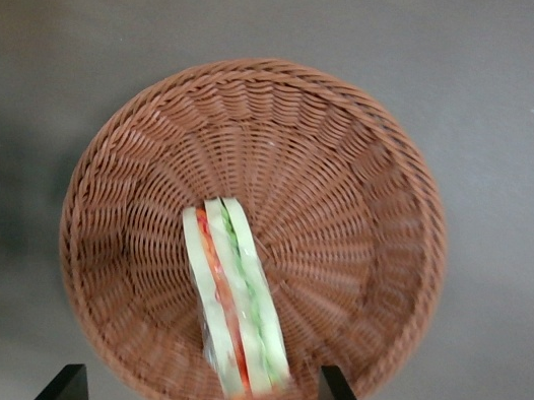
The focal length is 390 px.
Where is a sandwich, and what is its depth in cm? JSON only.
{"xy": [243, 333], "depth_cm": 26.4}
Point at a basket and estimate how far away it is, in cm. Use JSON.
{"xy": [332, 184], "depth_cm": 32.4}
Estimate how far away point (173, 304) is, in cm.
36.2
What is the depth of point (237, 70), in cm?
27.8
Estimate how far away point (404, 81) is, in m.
0.315
